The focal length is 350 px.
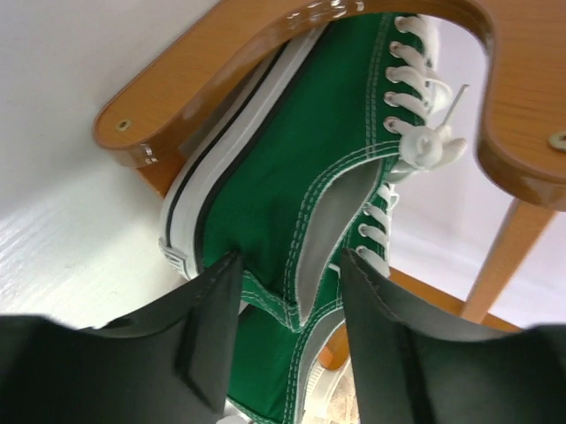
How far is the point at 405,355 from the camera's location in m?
0.060

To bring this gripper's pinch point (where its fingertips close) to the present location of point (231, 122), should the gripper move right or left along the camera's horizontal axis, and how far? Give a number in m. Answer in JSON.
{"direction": "left", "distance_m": 0.026}

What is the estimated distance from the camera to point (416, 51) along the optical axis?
153mm

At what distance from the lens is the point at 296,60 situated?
0.507ft

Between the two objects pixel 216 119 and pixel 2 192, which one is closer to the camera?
pixel 2 192

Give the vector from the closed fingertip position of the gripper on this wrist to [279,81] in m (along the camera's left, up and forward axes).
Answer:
(0.004, 0.077, 0.003)

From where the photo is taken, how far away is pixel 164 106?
0.432 ft

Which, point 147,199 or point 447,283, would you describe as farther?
point 447,283

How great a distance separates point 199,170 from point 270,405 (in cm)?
13.0

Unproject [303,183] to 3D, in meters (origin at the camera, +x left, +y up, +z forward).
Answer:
(-0.006, 0.011, 0.135)

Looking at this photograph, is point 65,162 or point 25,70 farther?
point 65,162

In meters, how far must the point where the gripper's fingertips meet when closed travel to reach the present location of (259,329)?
0.068

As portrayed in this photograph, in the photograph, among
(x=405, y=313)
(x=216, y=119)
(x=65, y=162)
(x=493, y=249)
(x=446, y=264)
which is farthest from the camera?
(x=446, y=264)

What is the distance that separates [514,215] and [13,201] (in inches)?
6.71

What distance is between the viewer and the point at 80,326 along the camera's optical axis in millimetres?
176

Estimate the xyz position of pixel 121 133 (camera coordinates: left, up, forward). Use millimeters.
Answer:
(63, 30, 130)

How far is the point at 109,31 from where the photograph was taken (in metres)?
0.135

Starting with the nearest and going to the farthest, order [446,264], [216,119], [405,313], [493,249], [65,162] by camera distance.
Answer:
[405,313], [493,249], [65,162], [216,119], [446,264]

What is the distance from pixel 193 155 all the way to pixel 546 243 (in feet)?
1.562

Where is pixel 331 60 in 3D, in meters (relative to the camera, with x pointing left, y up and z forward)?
(-0.019, 0.067, 0.152)

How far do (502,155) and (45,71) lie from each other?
15.0 cm

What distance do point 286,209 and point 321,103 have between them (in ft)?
0.160

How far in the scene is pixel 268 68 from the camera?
0.155 metres

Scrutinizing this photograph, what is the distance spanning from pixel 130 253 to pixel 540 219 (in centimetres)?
17.8

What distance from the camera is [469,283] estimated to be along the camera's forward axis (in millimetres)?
602

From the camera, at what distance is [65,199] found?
0.479ft

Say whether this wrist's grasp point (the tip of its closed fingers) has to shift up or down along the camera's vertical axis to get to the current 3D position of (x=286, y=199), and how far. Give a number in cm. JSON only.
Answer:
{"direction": "up", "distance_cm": 2.4}
